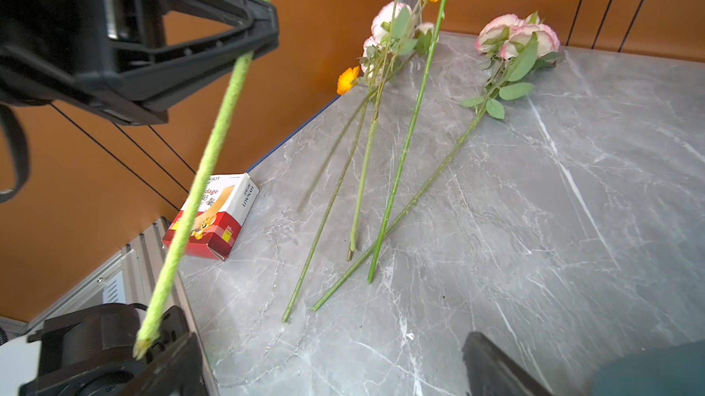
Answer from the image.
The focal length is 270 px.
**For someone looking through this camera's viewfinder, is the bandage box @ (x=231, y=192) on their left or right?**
left

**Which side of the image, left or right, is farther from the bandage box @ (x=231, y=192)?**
right

